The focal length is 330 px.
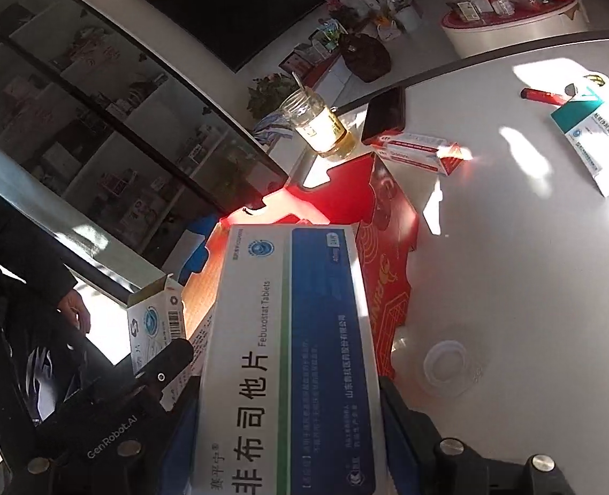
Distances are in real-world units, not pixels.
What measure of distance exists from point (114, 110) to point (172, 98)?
1.097ft

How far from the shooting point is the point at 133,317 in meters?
0.234

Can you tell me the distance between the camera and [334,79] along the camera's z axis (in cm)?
234.0

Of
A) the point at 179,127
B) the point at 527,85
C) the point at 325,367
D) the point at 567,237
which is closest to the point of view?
the point at 325,367

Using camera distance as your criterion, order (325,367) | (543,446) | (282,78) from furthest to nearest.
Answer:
1. (282,78)
2. (543,446)
3. (325,367)

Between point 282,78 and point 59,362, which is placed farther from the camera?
point 282,78

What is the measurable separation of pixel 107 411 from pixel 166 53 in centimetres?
206.8

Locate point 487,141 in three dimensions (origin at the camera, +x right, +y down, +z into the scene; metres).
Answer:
(0.207, -0.128, 0.320)

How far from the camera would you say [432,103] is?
1.473 ft

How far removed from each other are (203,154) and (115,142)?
46.2 cm

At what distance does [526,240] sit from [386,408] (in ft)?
0.696

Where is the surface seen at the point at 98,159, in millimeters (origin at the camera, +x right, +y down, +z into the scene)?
(-889, -421, 1210)

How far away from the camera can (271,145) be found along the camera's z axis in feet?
5.997

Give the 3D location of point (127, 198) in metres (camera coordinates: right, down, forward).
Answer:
(-0.783, -0.242, 1.310)

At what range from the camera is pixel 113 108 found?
4.131 ft

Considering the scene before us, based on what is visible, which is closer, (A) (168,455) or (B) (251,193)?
(A) (168,455)

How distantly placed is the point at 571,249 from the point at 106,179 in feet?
5.025

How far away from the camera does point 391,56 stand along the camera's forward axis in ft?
7.995

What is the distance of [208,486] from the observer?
0.073 meters

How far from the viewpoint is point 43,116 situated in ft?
3.359

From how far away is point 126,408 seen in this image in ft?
0.433

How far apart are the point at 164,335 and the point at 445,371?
0.199 meters

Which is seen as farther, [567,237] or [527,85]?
[527,85]
